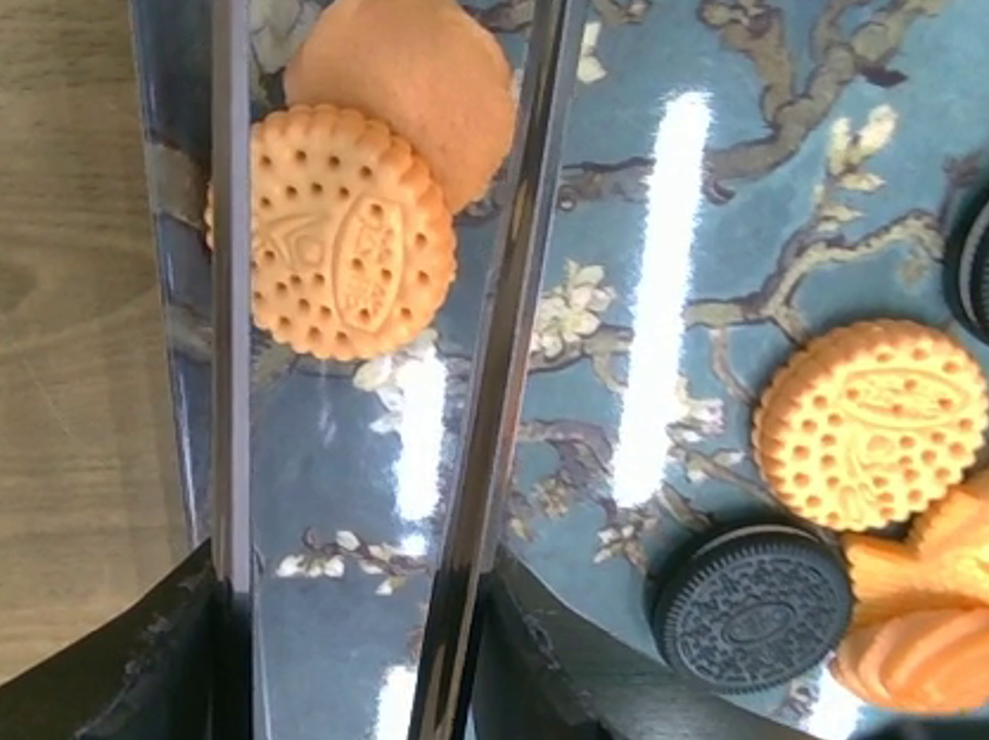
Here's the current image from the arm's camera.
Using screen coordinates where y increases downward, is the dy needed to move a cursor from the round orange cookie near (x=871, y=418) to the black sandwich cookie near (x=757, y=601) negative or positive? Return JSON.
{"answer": "positive"}
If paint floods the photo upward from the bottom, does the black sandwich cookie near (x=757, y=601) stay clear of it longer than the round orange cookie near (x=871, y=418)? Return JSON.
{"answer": "no"}
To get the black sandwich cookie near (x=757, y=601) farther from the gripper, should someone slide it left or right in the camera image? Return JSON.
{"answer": "right"}
